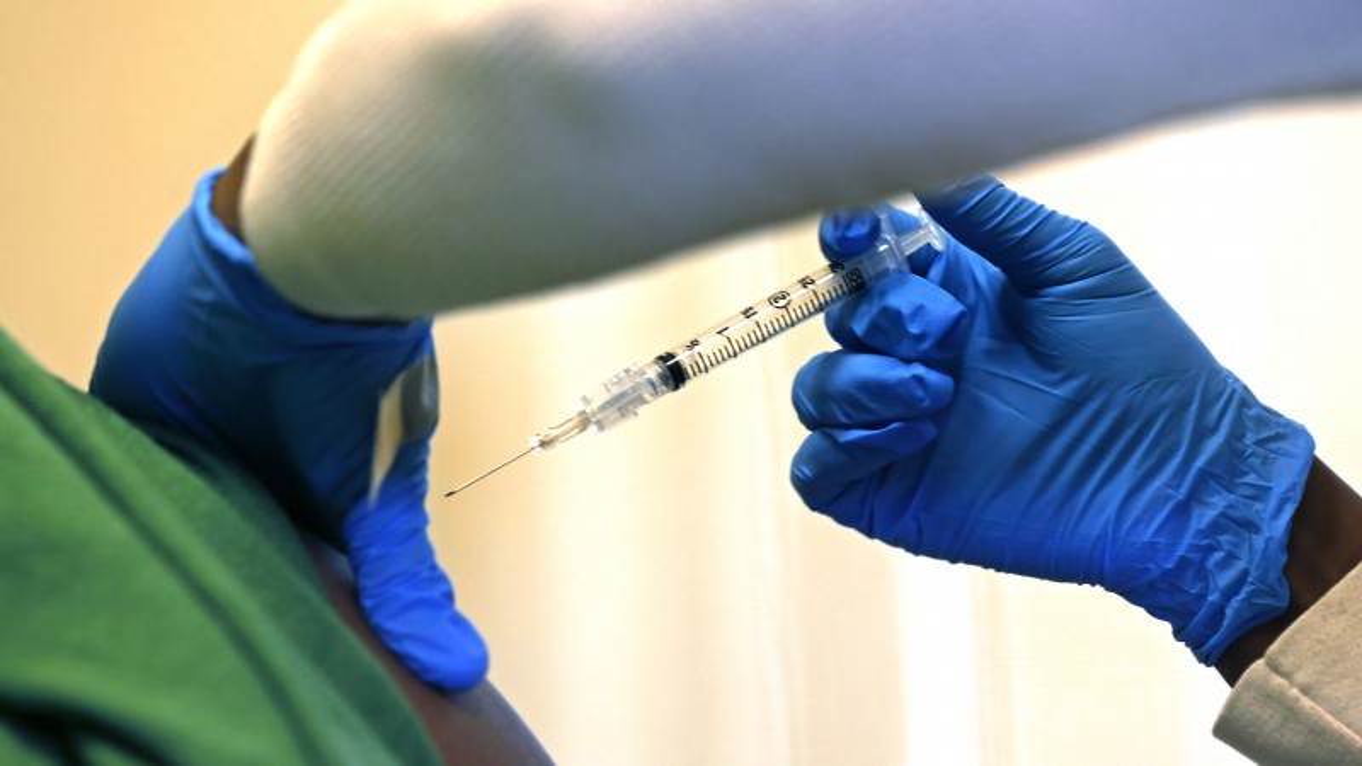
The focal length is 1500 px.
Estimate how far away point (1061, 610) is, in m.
0.417
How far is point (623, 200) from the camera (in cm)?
21.4
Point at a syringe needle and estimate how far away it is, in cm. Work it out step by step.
Position in the image: (489, 472)
Opposite edges: (445, 496), (537, 446)
Apparent size = sqrt((537 - 445)^2 + (496 - 446)^2) = 105 px
True size ≈ 2.4 cm
Depth = focal length * true size / apparent size = 1500 * 2.4 / 105 = 34.3 cm
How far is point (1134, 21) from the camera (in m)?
0.208
